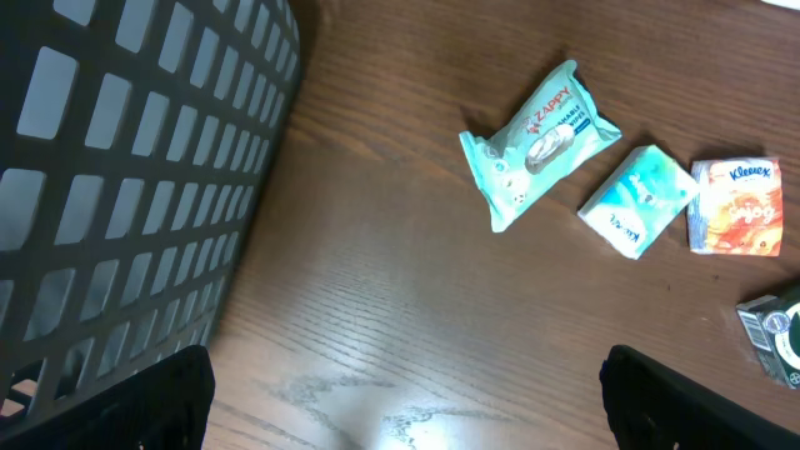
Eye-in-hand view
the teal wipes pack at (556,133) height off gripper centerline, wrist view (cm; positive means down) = -0.3
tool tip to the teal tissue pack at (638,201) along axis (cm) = 20.7
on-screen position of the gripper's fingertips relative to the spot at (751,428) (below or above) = above
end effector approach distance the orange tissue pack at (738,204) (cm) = 20.2
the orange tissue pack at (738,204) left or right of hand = right
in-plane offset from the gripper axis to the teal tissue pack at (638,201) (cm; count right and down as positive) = (17.5, 4.4)
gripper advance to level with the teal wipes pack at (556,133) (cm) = 22.5
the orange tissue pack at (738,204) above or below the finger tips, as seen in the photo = above
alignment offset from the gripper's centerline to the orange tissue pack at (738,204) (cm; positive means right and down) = (24.7, 4.4)
